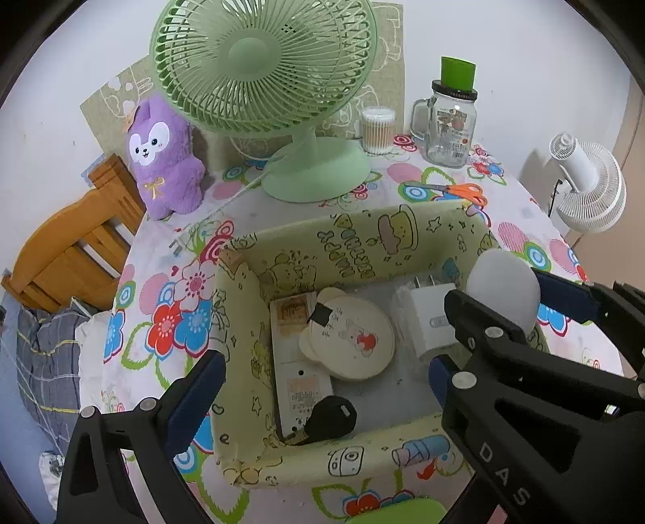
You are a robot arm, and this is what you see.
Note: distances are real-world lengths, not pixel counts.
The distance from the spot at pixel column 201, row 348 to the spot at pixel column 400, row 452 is 8.6 inches.
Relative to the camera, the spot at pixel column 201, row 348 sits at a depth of 9.1 inches.
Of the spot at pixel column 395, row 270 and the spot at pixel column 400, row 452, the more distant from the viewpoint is the spot at pixel column 395, row 270.
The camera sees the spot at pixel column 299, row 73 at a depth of 6.1 inches.
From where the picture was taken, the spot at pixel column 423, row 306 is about 6.3 inches away.
